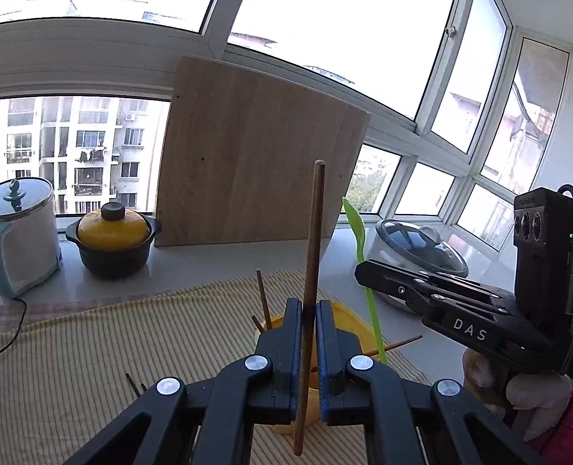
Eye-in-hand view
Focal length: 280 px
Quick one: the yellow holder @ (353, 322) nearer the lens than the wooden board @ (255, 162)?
Yep.
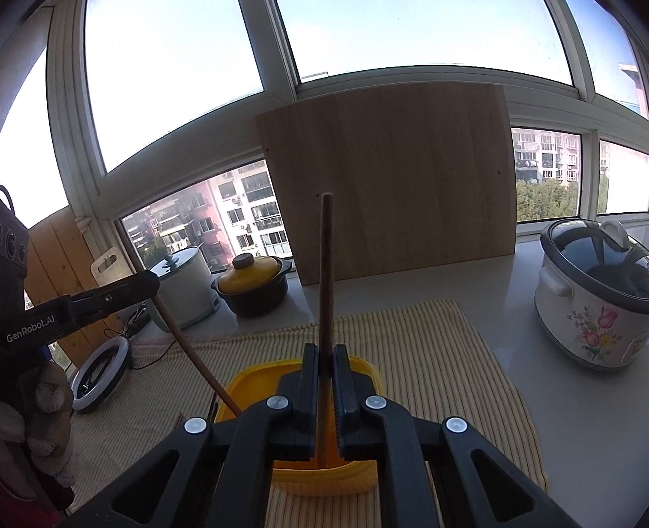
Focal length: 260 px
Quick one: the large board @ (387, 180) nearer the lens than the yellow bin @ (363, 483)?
Nope.
